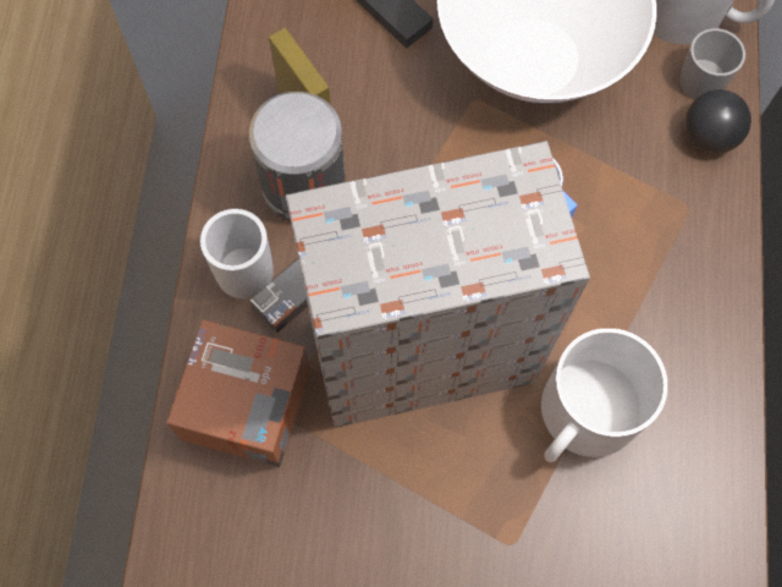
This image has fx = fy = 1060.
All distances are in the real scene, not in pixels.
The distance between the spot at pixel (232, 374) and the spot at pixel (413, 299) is 23.3 centimetres.
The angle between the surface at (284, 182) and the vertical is 0 degrees.
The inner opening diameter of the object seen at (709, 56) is 4.4 centimetres.
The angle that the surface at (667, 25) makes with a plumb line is 2 degrees.
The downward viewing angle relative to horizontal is 70 degrees.
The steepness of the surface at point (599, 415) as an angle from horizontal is 0 degrees.
